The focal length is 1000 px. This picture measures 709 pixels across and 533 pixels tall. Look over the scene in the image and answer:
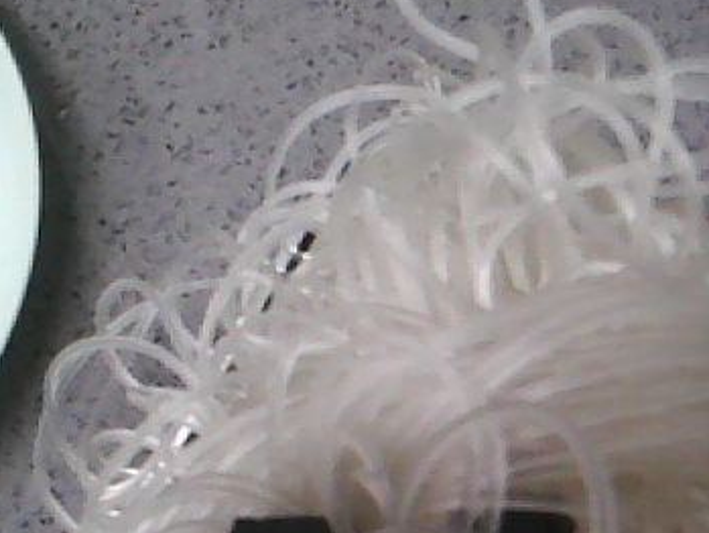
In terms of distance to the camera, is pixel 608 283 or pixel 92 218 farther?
pixel 92 218

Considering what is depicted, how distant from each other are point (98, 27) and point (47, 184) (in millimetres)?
43

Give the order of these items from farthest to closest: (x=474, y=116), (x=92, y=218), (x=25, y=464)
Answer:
(x=92, y=218), (x=25, y=464), (x=474, y=116)

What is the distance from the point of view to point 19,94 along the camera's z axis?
0.213m

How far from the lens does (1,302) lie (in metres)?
0.198

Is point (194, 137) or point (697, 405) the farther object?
point (194, 137)

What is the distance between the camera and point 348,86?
247mm

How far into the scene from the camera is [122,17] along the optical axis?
0.248 m

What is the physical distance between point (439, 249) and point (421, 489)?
0.123 ft

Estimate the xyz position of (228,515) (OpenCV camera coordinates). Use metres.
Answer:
(-0.017, 0.034, 0.136)

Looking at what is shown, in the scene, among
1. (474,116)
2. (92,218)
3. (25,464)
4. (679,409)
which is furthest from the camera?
(92,218)

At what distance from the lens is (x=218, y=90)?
0.243 meters

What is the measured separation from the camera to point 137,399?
0.209 metres

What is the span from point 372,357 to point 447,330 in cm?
1.0

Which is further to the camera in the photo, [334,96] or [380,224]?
[334,96]

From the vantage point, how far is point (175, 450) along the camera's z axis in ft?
0.532

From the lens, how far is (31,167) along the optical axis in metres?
0.208

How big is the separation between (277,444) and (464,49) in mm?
145

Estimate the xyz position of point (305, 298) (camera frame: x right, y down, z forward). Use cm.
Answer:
(-0.7, 0.5, 14.9)

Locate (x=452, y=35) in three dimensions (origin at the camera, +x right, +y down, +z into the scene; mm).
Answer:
(25, -58, 256)

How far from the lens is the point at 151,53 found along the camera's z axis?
0.245m

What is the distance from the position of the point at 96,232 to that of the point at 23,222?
23mm
